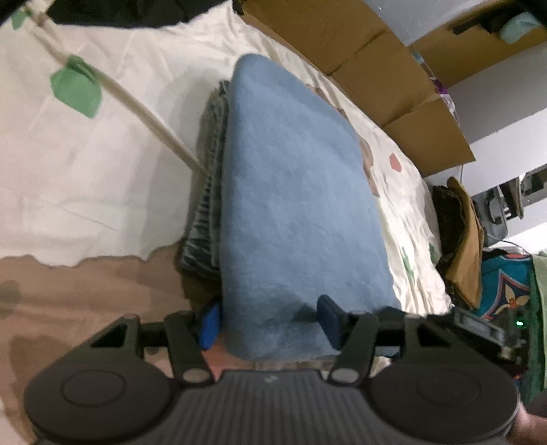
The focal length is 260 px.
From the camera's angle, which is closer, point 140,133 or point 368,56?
point 140,133

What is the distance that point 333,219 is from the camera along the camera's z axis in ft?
0.725

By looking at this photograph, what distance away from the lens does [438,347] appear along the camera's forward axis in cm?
6.0

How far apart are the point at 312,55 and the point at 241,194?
1.827ft

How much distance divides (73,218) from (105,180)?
0.038 meters

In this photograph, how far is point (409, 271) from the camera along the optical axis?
1.286 ft

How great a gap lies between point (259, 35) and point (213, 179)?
0.359 m

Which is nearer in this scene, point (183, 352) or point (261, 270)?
point (183, 352)

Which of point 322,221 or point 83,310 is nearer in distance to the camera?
point 83,310

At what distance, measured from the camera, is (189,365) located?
61mm

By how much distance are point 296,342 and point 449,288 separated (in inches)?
23.05

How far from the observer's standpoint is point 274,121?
202 mm

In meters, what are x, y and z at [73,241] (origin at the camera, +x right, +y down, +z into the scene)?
(-0.132, 0.004, 0.129)

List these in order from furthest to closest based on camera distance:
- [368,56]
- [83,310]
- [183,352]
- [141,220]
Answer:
1. [368,56]
2. [141,220]
3. [83,310]
4. [183,352]

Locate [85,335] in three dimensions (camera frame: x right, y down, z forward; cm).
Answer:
(-11.7, 6.4, 11.7)

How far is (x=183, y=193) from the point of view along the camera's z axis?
0.195 meters

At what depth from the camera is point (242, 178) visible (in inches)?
6.36

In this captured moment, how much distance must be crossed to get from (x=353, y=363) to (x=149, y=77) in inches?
10.64

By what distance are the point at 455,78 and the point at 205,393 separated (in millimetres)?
1097

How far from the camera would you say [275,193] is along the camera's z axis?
0.572ft

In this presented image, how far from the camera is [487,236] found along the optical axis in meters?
0.699

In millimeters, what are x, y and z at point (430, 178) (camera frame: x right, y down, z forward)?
(497, -174, 659)

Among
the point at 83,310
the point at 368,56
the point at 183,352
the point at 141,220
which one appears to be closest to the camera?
the point at 183,352
